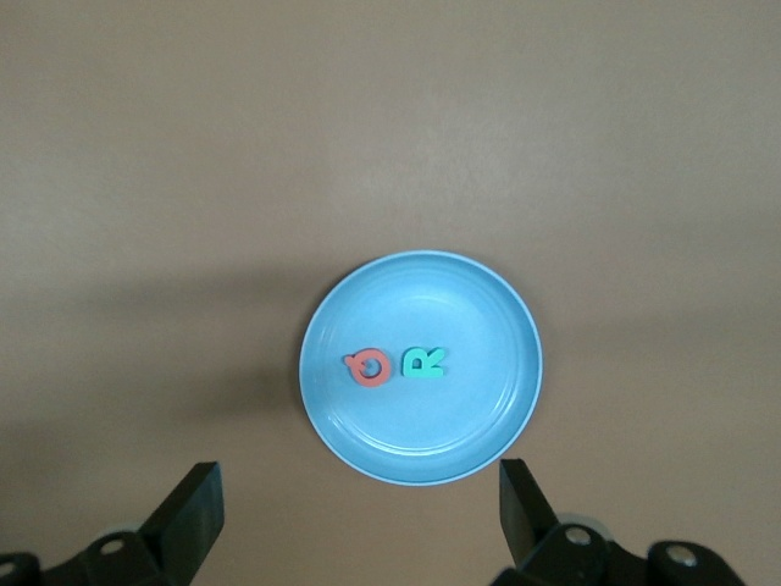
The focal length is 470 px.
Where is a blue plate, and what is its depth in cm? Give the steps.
Pixel: (421, 365)
Edges: (300, 357), (541, 378)
Apparent size = sqrt((541 - 300)**2 + (378 - 357)**2) = 242 px
Actual size ~ 19.7 cm
Distance = focal length * actual size / apparent size = 470 * 19.7 / 242 = 38.3 cm
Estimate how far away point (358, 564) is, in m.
0.432
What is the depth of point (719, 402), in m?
0.427
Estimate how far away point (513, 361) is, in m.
0.398
